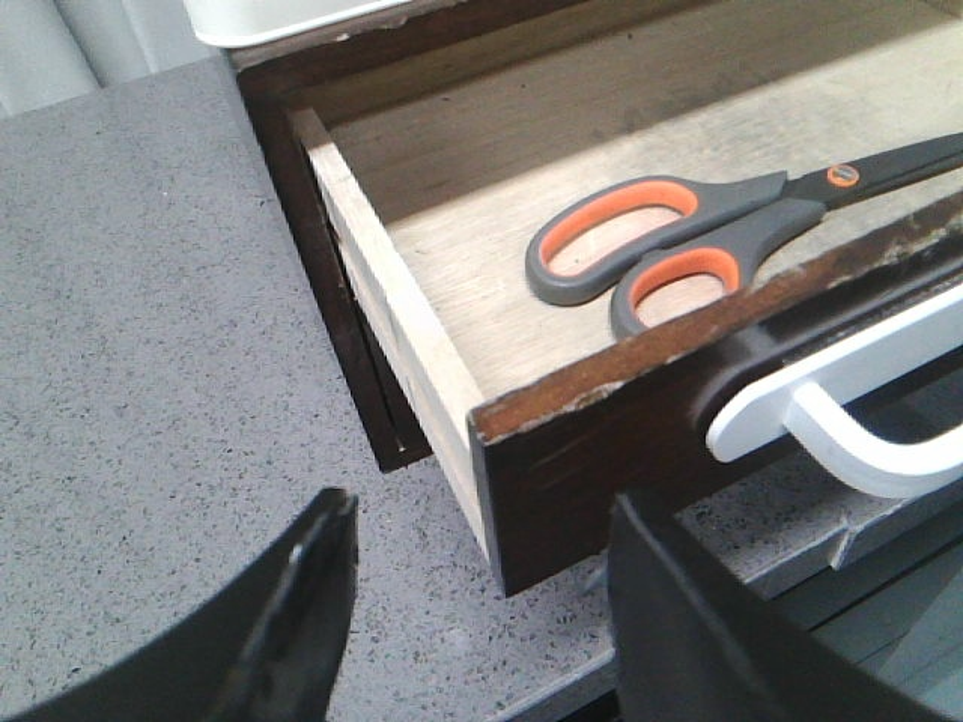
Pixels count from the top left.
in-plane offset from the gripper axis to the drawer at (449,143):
left 1.1cm; up 3.6cm
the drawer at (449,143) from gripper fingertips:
22.5cm
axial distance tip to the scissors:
17.0cm
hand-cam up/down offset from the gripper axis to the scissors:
up 1.2cm
